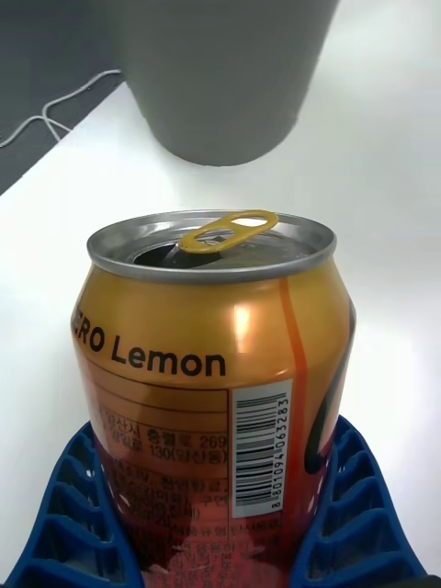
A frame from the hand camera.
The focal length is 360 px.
I need the actual distance from the surface at (359,3) to the surface at (170,15), not the on-screen one. Answer: 306 mm.
The surface at (96,225) to the surface at (367,348), how far? Answer: 263 mm.
Depth of the surface at (346,283) from the viewer? Answer: 314 mm.
